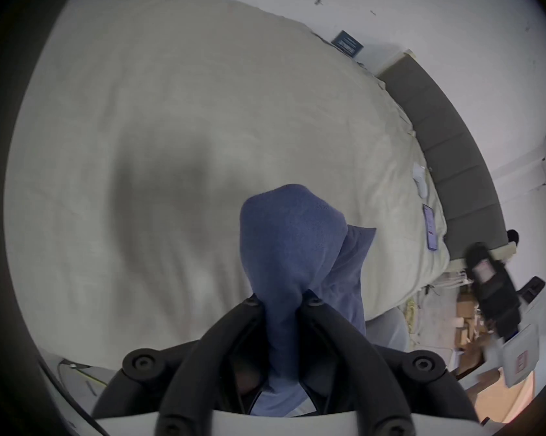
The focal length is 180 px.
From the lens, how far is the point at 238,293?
0.183 metres

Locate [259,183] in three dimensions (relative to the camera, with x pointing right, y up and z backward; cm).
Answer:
(-1.7, 4.3, -22.7)

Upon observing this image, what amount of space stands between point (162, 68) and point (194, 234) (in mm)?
261

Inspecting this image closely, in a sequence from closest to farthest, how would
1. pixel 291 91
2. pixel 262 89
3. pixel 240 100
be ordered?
pixel 240 100 → pixel 262 89 → pixel 291 91

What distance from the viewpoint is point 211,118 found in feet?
0.699

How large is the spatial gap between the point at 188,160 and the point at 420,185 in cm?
70.3

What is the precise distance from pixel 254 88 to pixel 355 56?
1.054 m

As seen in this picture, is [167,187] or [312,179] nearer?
[167,187]

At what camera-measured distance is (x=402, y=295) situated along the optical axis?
1.139ft

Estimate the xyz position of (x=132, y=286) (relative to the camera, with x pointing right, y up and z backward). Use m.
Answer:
(-0.134, -0.066, -0.134)

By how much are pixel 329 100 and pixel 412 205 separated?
0.395m

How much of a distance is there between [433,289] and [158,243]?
2629 millimetres

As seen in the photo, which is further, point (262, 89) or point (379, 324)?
point (379, 324)

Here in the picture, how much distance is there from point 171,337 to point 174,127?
231mm

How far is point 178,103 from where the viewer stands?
7.61 inches

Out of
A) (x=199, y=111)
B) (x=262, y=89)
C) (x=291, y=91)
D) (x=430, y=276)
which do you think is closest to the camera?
(x=199, y=111)

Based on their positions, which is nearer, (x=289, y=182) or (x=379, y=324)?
(x=289, y=182)

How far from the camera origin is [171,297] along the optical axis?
15.0 cm

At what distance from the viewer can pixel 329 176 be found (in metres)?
0.296

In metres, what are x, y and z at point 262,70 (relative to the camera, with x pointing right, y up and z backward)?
(-0.026, 0.290, -0.286)

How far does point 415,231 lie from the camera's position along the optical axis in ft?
1.411

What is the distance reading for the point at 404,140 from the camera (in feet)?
1.832

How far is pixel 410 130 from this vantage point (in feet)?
2.053
